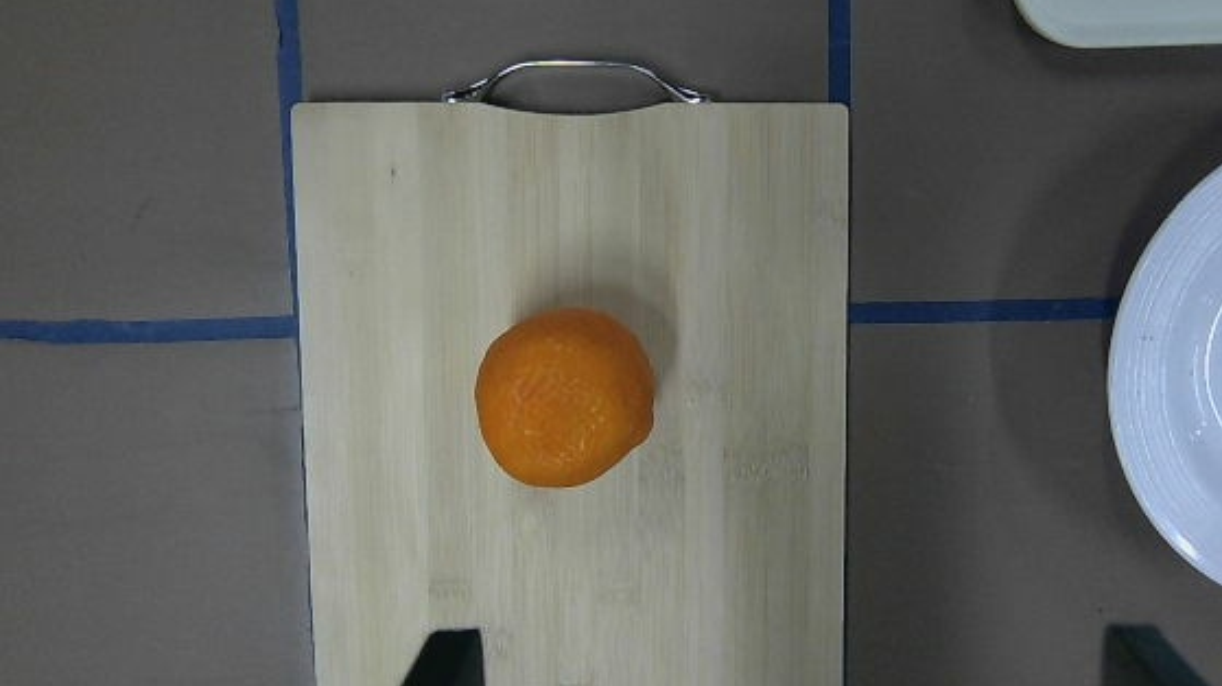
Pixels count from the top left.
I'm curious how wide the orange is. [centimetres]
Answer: 7.3 cm
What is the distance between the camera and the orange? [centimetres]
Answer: 38.9 cm
